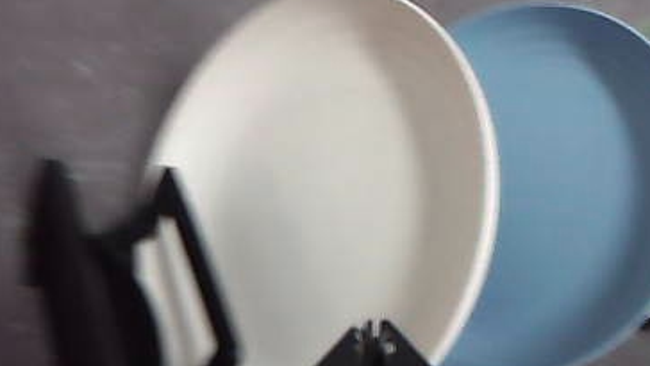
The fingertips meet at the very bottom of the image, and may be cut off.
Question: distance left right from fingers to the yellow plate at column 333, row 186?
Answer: left: 18 mm

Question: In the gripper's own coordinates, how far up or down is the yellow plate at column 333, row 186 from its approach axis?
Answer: down: 60 mm

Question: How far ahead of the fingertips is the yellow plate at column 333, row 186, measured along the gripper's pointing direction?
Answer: 236 mm

